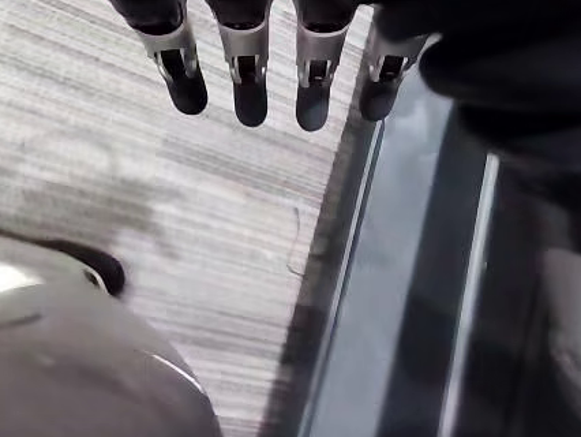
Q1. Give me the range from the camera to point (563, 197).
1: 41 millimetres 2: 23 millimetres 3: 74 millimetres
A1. 3

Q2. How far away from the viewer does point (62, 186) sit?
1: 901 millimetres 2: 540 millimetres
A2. 2

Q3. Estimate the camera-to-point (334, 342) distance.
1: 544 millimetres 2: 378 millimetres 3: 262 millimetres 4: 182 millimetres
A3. 1

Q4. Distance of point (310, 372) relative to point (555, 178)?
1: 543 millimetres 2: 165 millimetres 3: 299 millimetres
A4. 1

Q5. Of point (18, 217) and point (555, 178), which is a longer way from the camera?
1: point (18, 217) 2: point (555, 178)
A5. 1

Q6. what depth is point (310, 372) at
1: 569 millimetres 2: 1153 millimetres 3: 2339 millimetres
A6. 1

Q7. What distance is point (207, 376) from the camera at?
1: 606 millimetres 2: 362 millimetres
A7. 1

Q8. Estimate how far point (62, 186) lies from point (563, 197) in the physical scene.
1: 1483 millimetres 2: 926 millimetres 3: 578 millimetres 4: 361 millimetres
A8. 3

